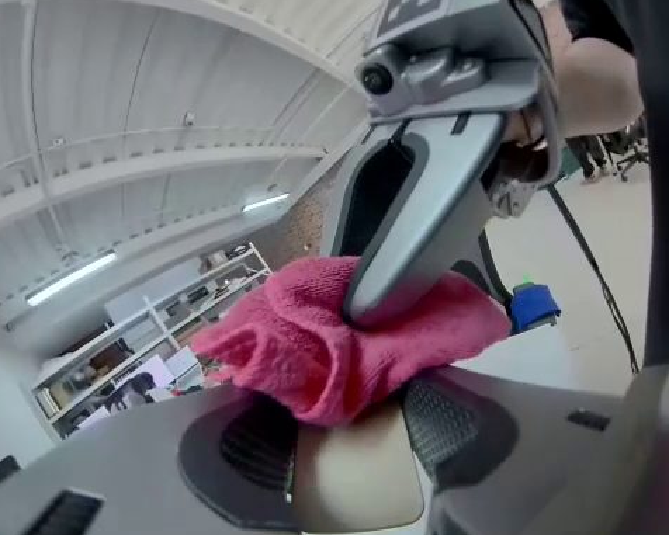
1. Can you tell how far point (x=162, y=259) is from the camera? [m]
Looking through the camera, point (x=162, y=259) is about 3.00 m away.
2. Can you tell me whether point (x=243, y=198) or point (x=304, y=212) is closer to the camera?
Of the two, point (x=243, y=198) and point (x=304, y=212), the one nearest the camera is point (x=243, y=198).
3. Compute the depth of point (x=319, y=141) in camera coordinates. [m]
The range from the camera to point (x=319, y=141) is 3.82 m.
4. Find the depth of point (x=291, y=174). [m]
Point (x=291, y=174) is at a depth of 4.36 m.
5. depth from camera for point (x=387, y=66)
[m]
In this image, the depth of point (x=387, y=66) is roughly 0.09 m.
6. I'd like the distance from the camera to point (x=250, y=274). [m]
The range from the camera to point (x=250, y=274) is 3.76 m.
